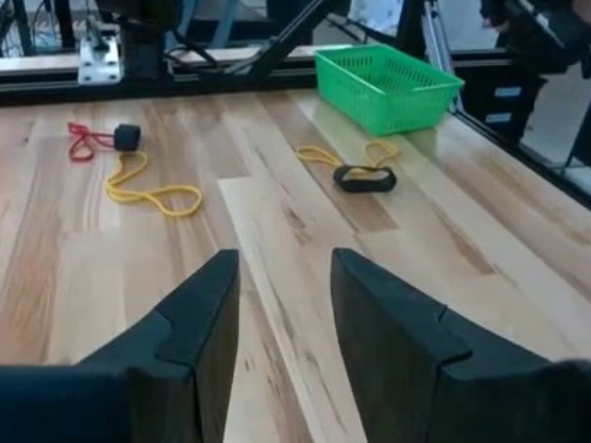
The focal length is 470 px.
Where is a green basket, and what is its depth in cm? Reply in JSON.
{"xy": [384, 97], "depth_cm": 48.2}
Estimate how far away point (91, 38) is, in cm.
67.5
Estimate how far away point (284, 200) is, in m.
0.411
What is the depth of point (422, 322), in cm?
7.0
